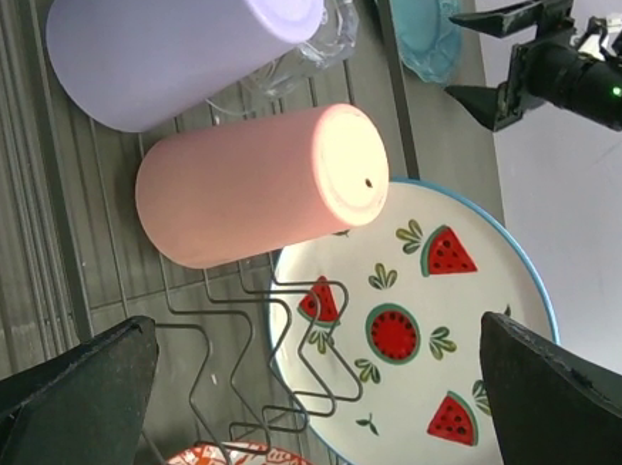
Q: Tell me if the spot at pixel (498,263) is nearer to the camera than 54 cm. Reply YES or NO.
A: YES
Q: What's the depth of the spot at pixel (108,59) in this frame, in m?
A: That's 0.273 m.
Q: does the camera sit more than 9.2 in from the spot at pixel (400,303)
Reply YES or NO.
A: YES
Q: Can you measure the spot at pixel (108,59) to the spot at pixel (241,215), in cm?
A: It comes to 9.9 cm.
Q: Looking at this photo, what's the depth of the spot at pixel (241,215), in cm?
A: Looks like 28.4 cm.
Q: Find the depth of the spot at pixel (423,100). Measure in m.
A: It's 0.649 m away.
